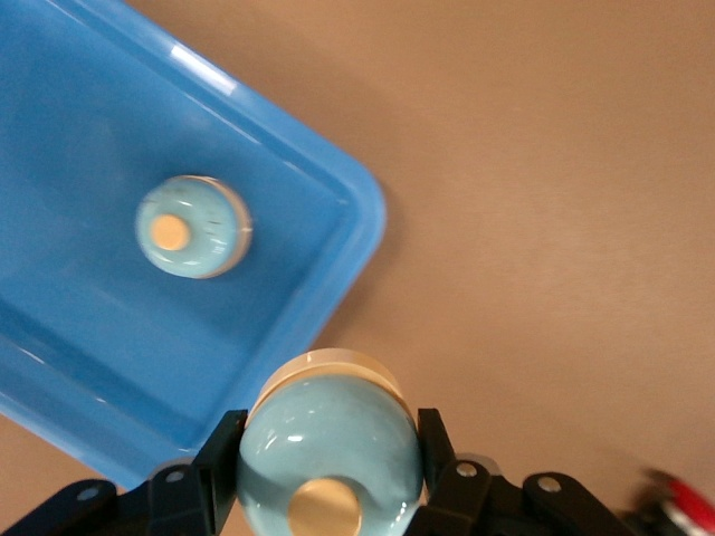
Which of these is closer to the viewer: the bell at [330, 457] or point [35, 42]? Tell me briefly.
The closer one is the bell at [330, 457].
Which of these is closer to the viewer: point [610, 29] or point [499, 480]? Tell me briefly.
The closer one is point [499, 480].
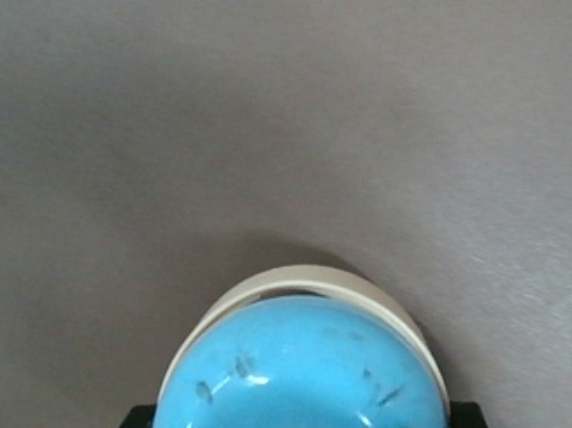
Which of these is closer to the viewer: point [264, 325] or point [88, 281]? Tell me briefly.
The closer one is point [264, 325].
